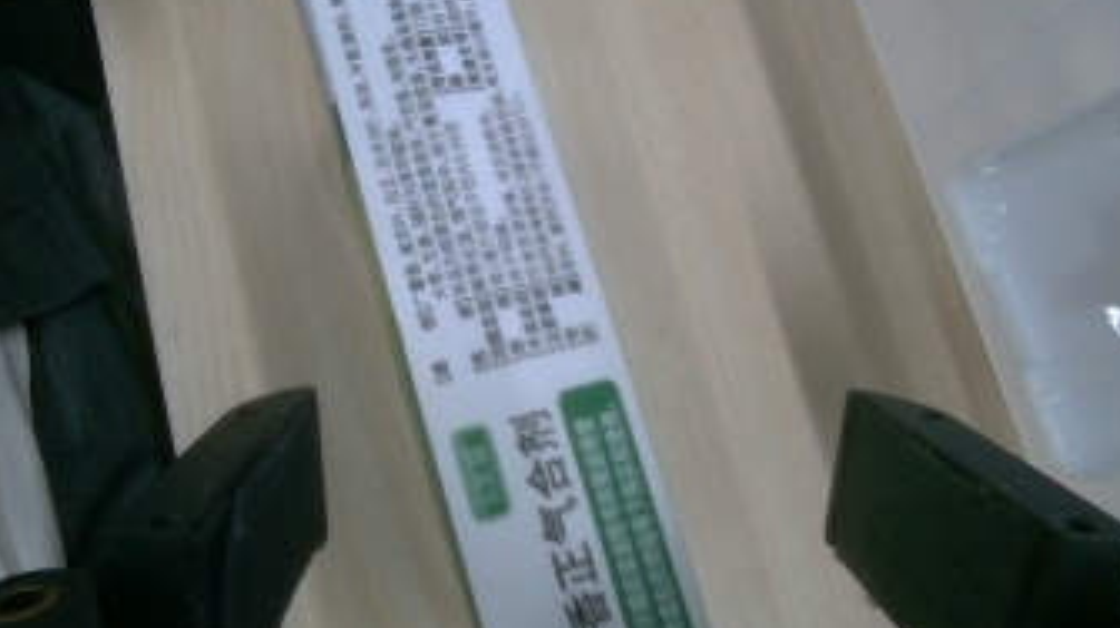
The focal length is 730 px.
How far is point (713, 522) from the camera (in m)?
0.186
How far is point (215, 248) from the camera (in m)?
0.184
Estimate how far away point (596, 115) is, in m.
0.202
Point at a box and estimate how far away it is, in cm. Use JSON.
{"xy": [523, 345], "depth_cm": 9.1}
